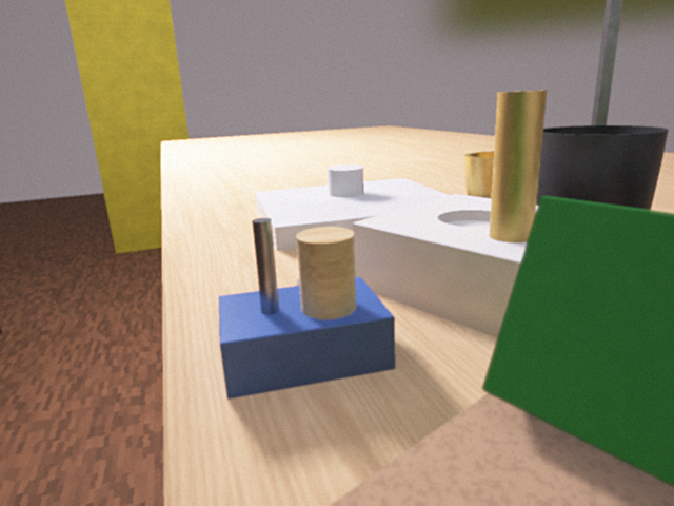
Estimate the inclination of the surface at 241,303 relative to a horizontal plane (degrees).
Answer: 0
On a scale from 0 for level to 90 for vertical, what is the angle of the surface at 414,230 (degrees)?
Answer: 1
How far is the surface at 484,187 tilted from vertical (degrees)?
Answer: 6
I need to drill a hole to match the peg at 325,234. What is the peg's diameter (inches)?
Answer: 1
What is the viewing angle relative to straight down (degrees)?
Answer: 72
